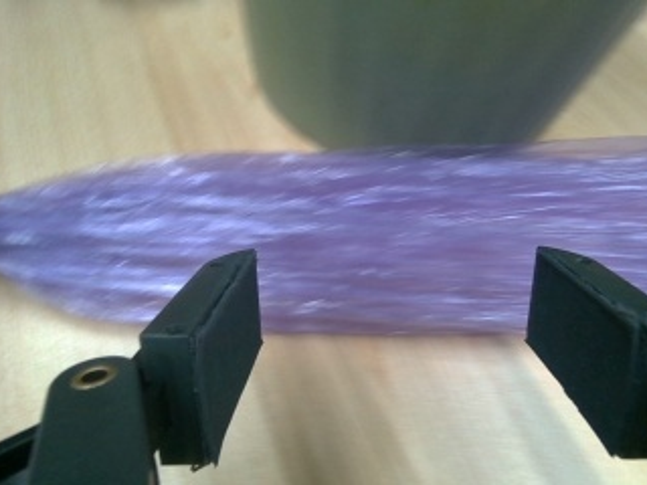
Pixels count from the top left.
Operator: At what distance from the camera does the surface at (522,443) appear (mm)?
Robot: ~138 mm
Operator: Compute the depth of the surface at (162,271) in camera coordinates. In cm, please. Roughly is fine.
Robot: ~16 cm
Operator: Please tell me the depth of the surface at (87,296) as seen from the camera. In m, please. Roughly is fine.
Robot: ~0.16 m
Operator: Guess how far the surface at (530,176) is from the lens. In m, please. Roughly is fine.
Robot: ~0.20 m
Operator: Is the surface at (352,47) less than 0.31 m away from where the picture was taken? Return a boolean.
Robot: true
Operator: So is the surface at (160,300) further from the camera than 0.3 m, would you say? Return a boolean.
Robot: false
